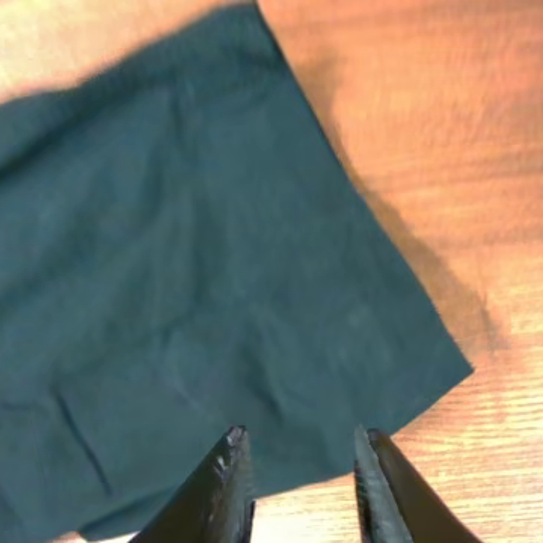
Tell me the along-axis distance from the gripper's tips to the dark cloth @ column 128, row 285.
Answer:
Looks like 18.4cm.
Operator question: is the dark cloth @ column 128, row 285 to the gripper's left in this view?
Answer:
yes
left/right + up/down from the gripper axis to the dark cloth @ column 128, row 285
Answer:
It's 11.0cm left and 5.6cm down in the gripper's frame.
